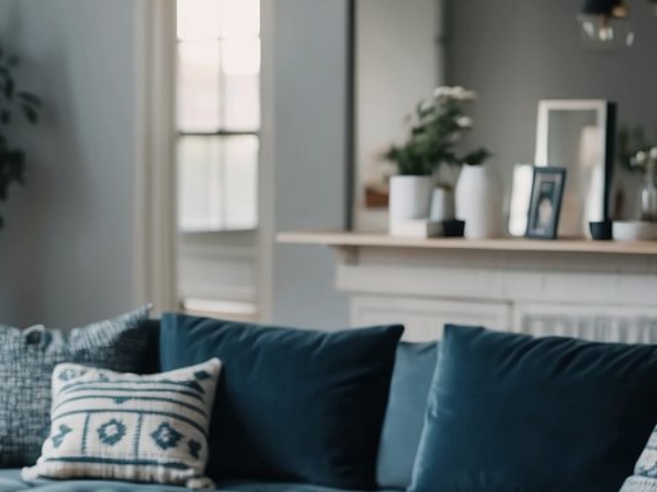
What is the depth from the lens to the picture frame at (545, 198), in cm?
557.8
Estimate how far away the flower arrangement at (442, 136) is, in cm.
578.5
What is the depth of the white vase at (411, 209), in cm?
579.7
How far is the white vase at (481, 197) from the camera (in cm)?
565.6
